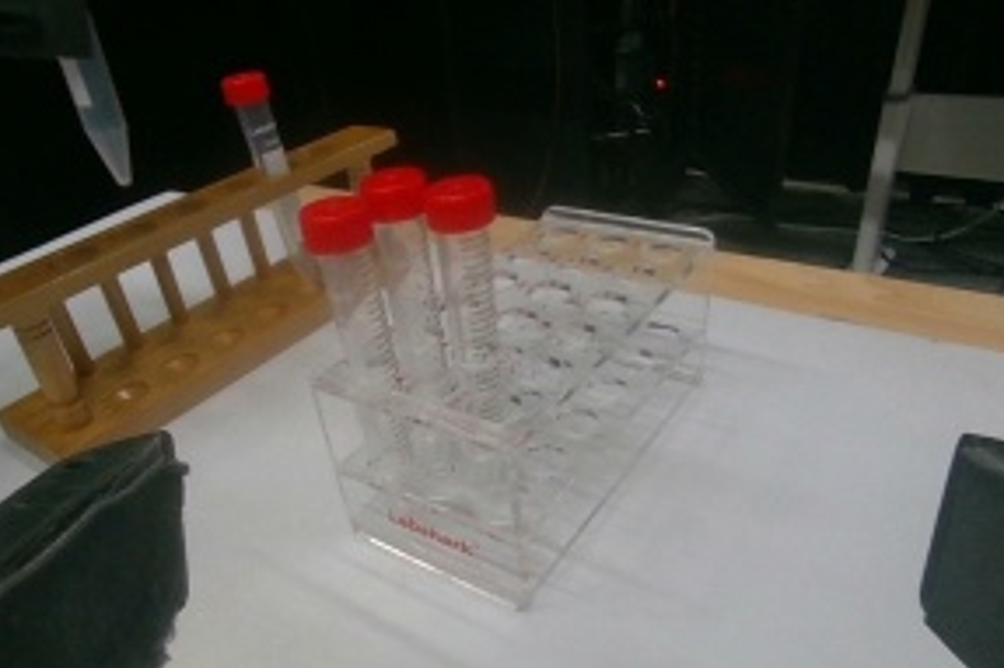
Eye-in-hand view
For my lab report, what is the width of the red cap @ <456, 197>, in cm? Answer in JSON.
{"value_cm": 2.0}
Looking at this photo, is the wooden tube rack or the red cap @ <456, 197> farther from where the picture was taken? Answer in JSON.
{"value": "wooden tube rack"}
